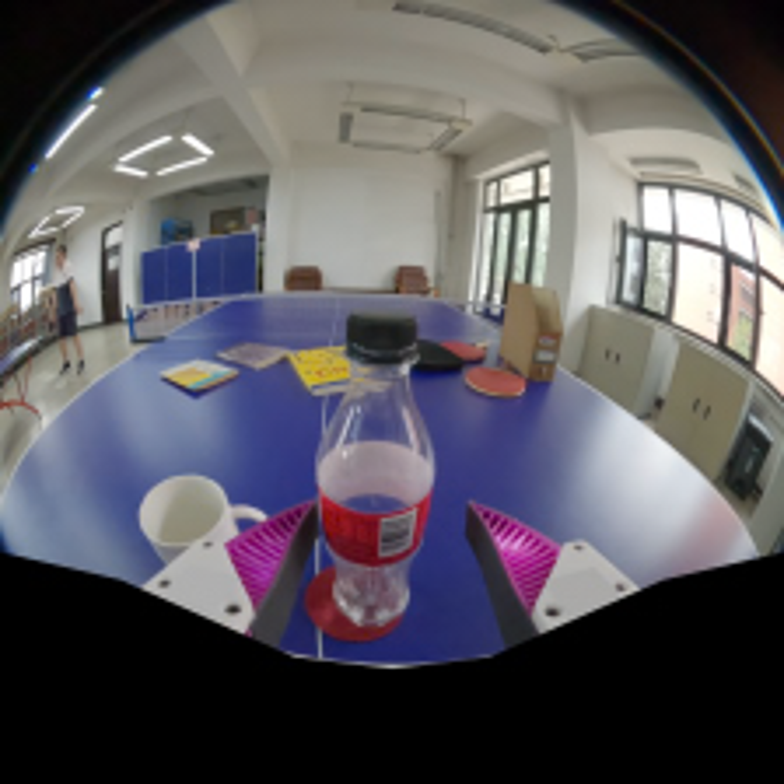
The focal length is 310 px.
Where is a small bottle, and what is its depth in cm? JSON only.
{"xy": [372, 460], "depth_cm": 13.2}
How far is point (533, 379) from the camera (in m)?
0.79
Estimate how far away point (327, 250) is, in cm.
570.5
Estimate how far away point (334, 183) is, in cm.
509.2
